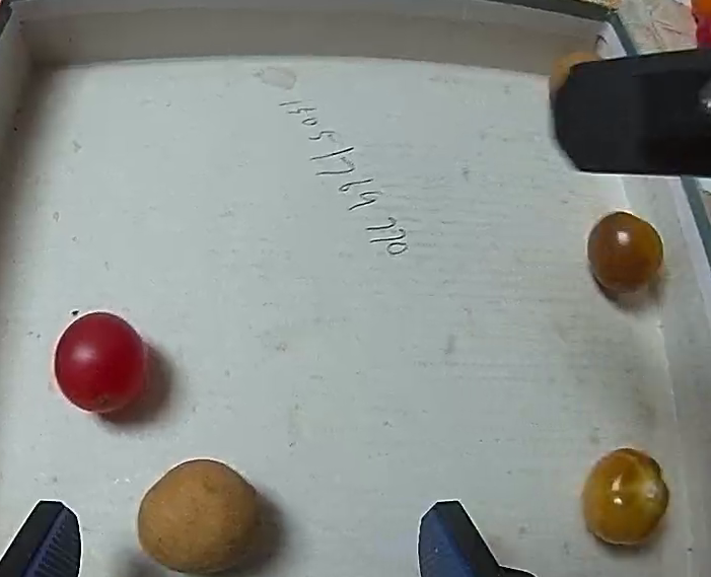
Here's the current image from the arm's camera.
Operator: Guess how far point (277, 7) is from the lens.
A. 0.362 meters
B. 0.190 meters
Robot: B
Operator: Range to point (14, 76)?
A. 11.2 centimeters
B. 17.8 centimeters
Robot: B
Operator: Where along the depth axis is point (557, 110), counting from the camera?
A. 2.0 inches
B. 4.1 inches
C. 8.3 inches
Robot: B
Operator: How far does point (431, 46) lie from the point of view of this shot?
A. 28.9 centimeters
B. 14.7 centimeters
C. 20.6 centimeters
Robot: C
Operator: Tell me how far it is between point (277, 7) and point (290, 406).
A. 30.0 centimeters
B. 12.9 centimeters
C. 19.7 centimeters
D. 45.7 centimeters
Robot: B
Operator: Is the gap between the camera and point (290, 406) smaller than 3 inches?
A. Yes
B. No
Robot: B
